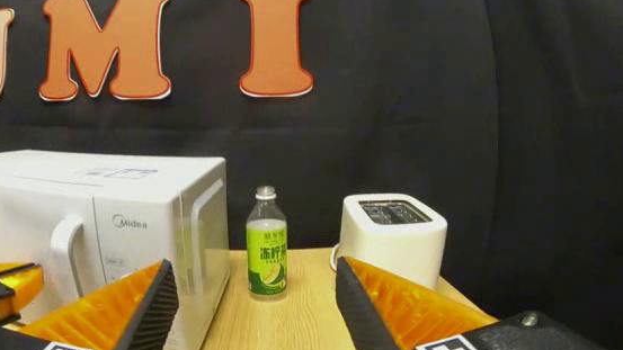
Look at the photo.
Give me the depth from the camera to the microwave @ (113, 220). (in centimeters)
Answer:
Around 29.1 centimeters.
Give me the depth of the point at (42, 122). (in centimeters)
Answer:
Around 69.7 centimeters.
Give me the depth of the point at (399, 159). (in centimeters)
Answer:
Around 80.1 centimeters.
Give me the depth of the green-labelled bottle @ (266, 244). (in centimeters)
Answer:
Around 51.1 centimeters.
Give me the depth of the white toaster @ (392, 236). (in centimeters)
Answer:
Around 42.7 centimeters.
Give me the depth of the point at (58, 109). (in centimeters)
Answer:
Around 69.5 centimeters.
